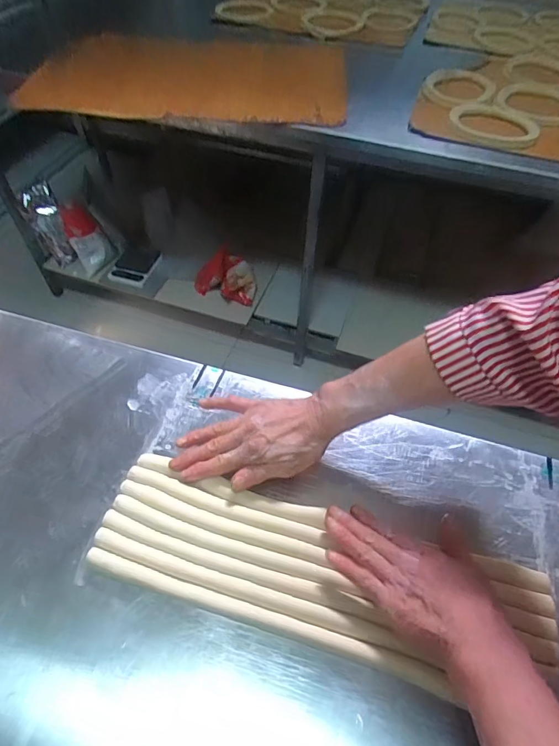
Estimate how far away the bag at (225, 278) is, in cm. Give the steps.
Endpoints: (196, 275), (256, 290)
Actual span ≈ 20.6 cm
Span in pixels = √((256 − 196)² + (290 − 275)²) = 62 px
Focal length ≈ 440 px
Distance = focal length × actual span ÷ span in pixels = 440 × 20.6 ÷ 62 = 146.2 cm
